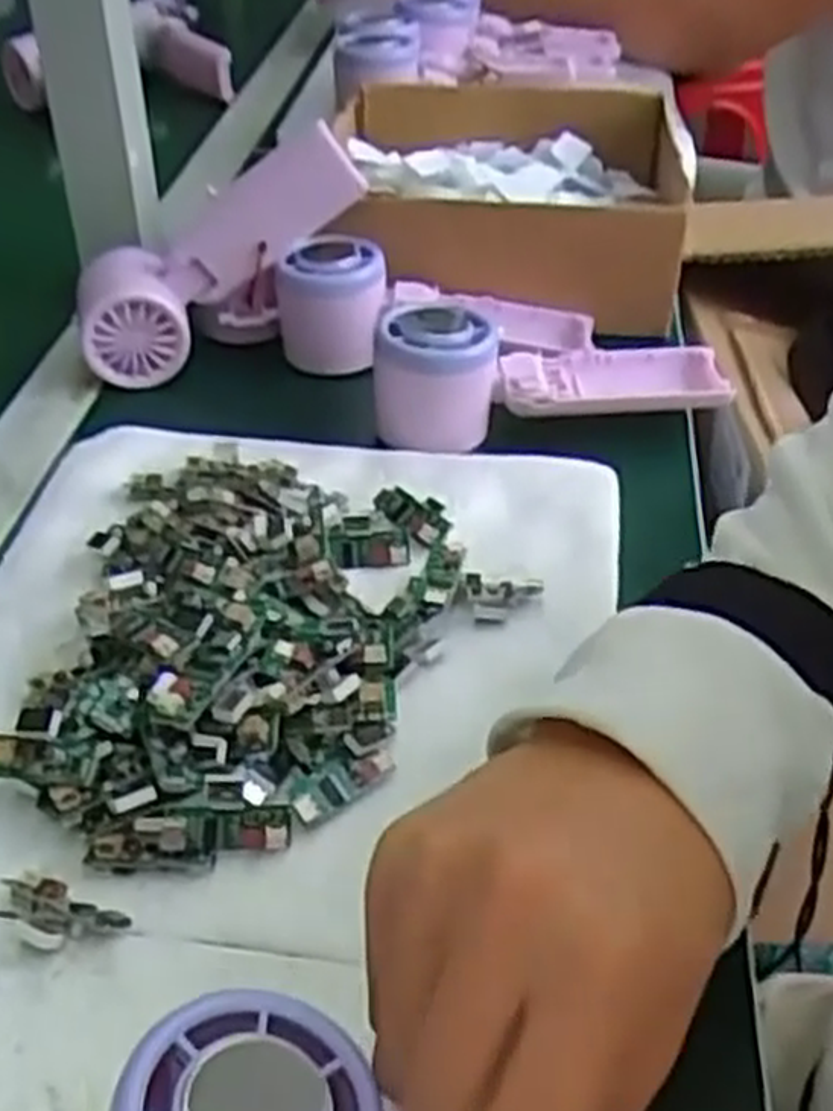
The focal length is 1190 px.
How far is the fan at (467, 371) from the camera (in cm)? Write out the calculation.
Endpoints: (373, 378), (726, 378)
Actual size ≈ 16.5 cm
Apparent size = 726 − 373 = 353 px
Distance from the camera = focal length × actual size / apparent size = 1190 × 16.5 / 353 = 55.6 cm
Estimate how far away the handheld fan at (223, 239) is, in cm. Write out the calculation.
Endpoints: (83, 357), (359, 173)
Actual size ≈ 17.0 cm
Apparent size = √((359 − 83)² + (357 − 173)²) = 332 px
Distance from the camera = focal length × actual size / apparent size = 1190 × 17.0 / 332 = 60.9 cm
